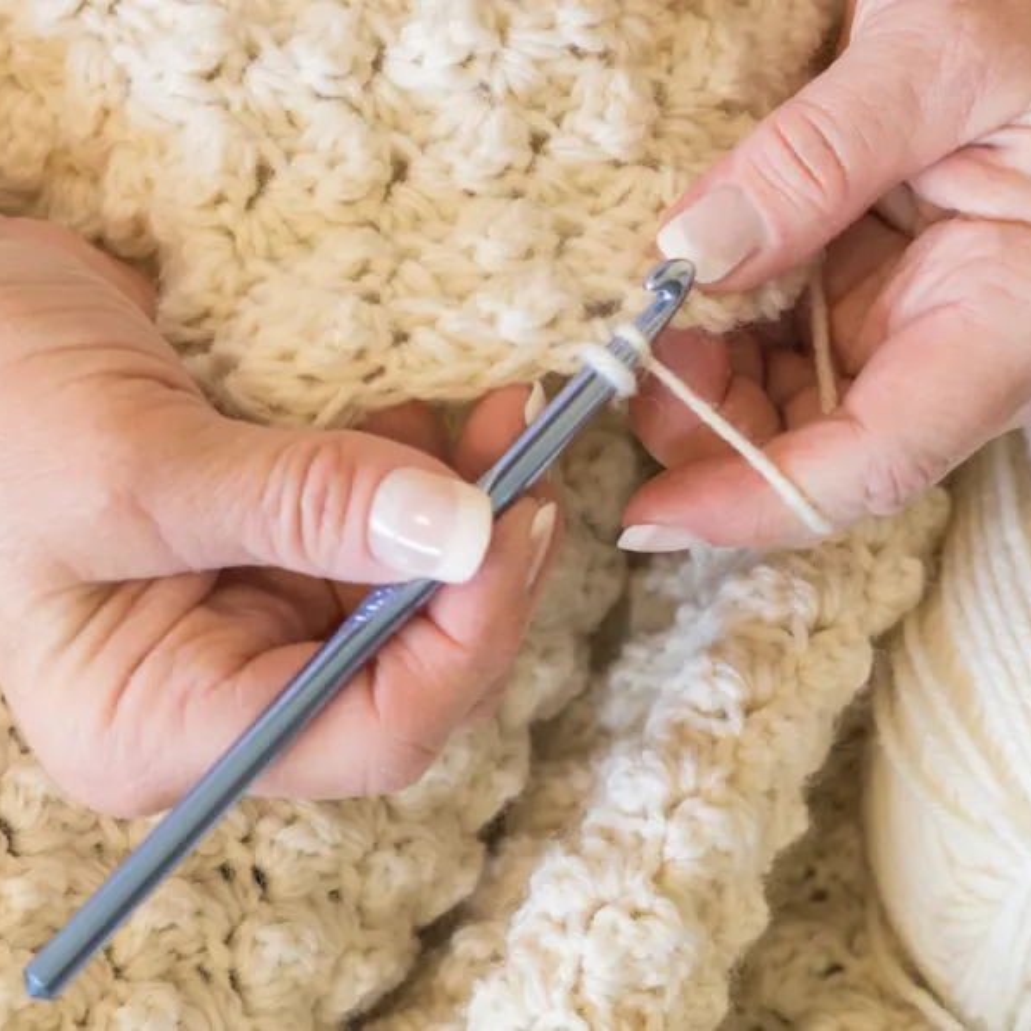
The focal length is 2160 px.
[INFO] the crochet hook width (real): 0.6 cm
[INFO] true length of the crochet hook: 14.7 cm
